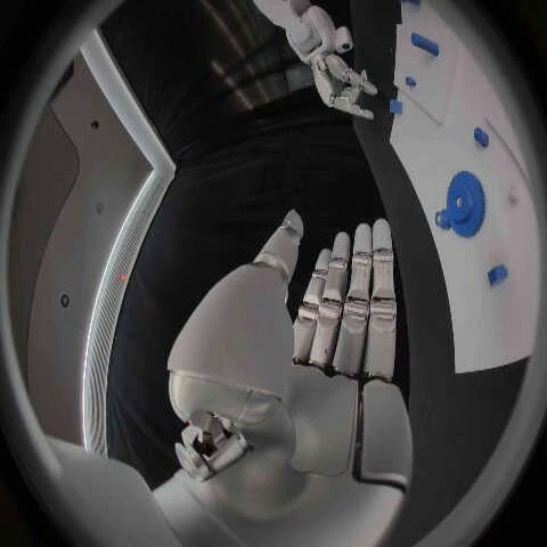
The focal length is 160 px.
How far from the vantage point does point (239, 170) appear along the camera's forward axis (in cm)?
100.9

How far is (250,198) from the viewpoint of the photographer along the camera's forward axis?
856mm

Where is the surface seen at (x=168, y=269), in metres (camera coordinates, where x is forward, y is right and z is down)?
(0.808, -0.655, -0.017)

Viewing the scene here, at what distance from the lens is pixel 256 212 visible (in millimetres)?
799

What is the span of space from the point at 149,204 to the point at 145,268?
548 millimetres

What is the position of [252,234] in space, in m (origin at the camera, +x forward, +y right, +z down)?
(0.752, -0.116, -0.154)

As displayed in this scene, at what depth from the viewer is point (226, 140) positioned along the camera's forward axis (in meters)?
1.23

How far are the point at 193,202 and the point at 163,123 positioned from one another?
0.88 metres

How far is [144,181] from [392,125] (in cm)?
170.5

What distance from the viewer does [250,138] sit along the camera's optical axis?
117.8 centimetres

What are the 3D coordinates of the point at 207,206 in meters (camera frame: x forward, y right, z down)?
(0.933, -0.449, -0.351)

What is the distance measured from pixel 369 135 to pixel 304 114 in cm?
101.4

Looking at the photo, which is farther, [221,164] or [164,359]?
[221,164]

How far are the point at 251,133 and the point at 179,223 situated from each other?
2.880 ft

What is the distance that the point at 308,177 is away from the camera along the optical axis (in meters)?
0.81

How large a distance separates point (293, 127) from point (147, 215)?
1.39m

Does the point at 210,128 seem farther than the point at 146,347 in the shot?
Yes

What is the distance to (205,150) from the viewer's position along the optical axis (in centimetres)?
127.3

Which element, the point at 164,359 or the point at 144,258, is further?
the point at 144,258

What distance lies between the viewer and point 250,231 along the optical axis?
76.0cm

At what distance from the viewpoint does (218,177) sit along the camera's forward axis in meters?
1.05
